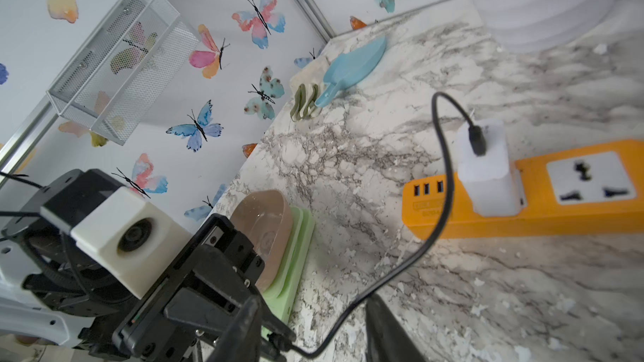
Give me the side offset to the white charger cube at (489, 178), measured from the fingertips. 117 mm right
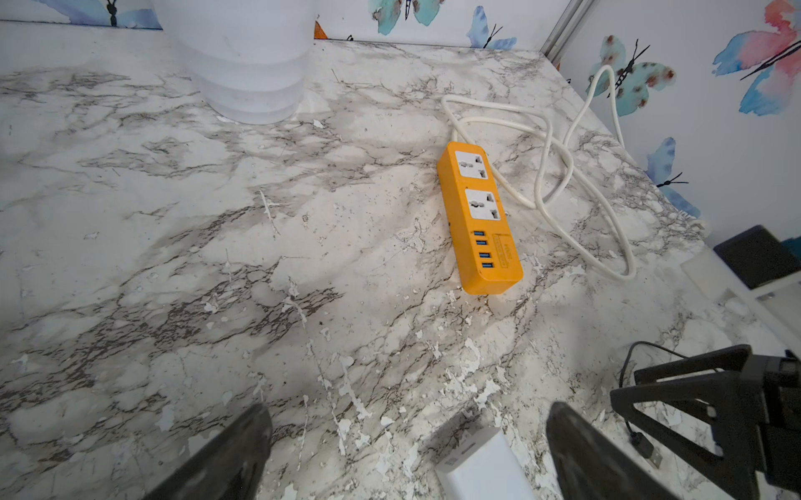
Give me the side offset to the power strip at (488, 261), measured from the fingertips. 76 mm right
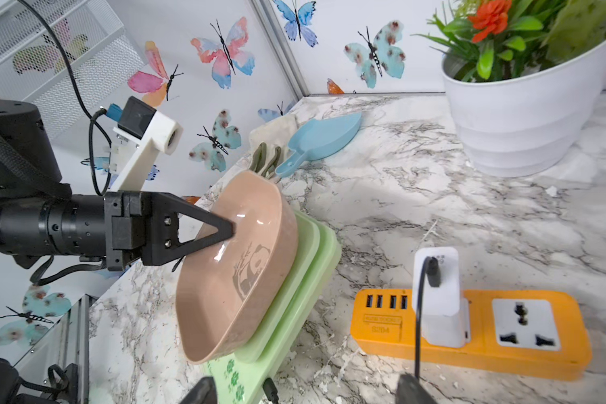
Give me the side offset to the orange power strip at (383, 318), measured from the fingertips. 74 mm right
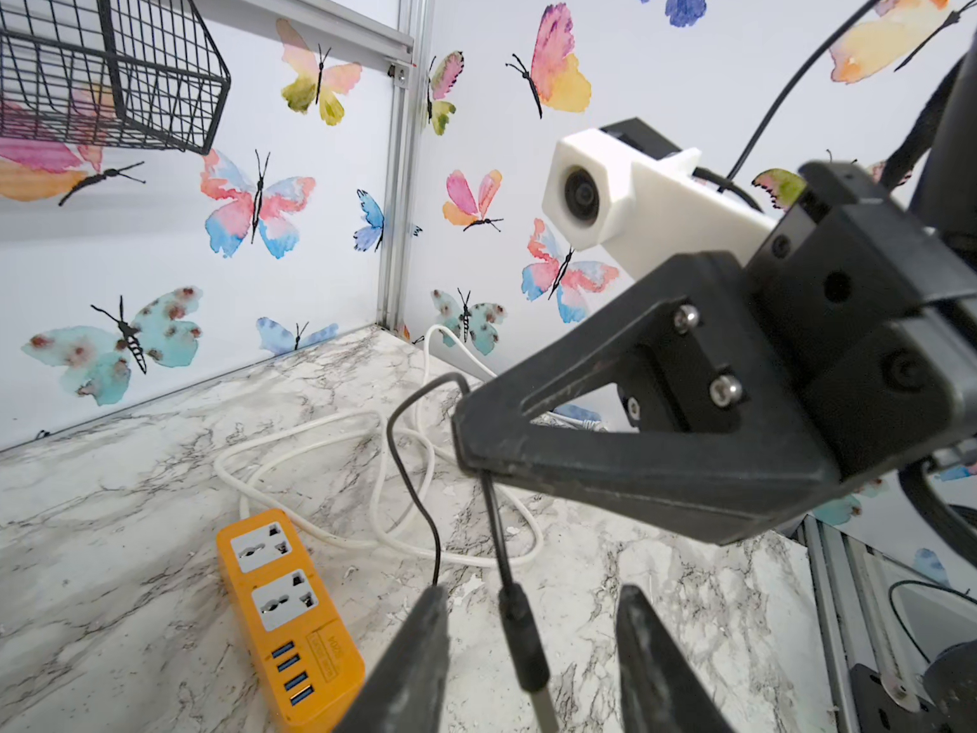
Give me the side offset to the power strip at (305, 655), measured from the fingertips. 141 mm left
